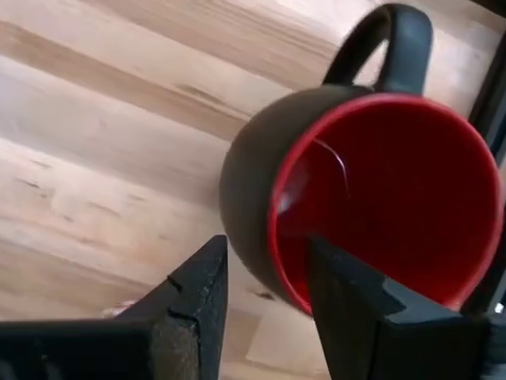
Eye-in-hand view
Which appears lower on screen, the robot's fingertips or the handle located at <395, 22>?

the robot's fingertips

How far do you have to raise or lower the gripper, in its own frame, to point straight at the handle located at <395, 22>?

up 70 mm

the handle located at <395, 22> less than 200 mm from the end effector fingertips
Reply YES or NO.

YES

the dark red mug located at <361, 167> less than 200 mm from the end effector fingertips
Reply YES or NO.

YES

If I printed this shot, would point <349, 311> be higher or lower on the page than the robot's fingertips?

lower

